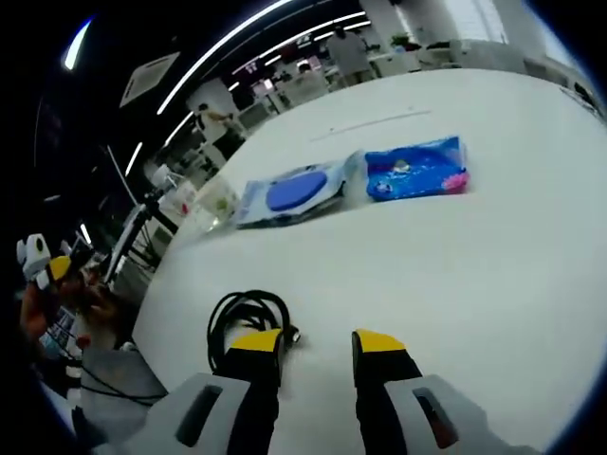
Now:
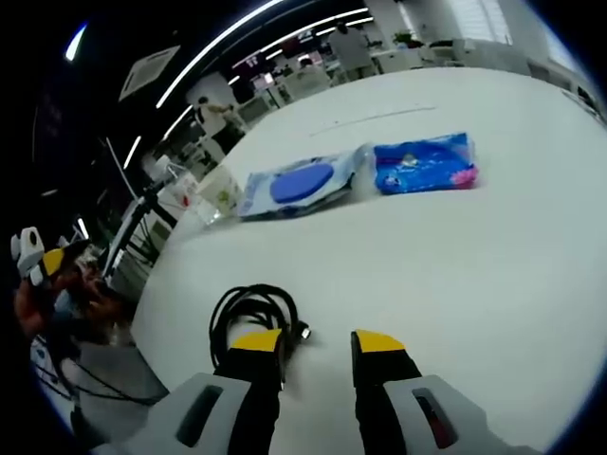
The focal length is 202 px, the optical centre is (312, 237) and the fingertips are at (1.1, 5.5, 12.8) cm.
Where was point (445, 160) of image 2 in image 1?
[437, 165]
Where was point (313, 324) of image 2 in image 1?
[304, 328]
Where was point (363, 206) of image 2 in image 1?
[356, 212]
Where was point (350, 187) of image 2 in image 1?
[342, 194]
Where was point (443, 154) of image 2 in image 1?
[435, 158]
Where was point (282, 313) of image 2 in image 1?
[274, 317]
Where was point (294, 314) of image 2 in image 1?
[286, 318]
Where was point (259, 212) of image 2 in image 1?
[255, 220]
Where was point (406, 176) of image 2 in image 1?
[398, 183]
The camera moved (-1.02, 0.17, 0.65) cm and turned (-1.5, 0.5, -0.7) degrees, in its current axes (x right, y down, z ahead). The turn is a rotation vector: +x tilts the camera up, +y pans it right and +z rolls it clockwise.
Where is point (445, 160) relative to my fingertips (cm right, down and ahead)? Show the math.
In image 1: (437, 165)
Lens distortion: too large to triangulate
Depth: about 19.8 cm
Right of the camera: about 16.5 cm
Down from the camera: about -9.6 cm
Offset = (right, down, depth) - fingertips = (16.5, -9.6, 19.8) - (1.1, 5.5, 12.8) = (15.4, -15.1, 7.0) cm
Would closing now pinch that exact spot? no
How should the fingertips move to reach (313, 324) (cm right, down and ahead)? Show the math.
In image 1: (304, 328)
Lens distortion: small
Corrected for the turn = (304, 328) rotated by (1.5, -0.5, 0.7) degrees = (301, 322)
Shift in x = 301 - 313 = -12 px
Pixels from centre = 301 - 312 = -11 px
Depth = (focal length * move right - pixels from centre * move ahead) / shift = (202 * (-1.02) - (-11) * 0.65) / (-12) = (-206.04 - (-7.15)) / (-12) = -198.89 / (-12) = 16.6 cm
Right of the camera: about 0.1 cm
Down from the camera: about 7.7 cm
Offset = (right, down, depth) - fingertips = (0.1, 7.7, 16.6) - (1.1, 5.5, 12.8) = (-1.0, 2.2, 3.8) cm
Would closing now pinch that exact spot? no
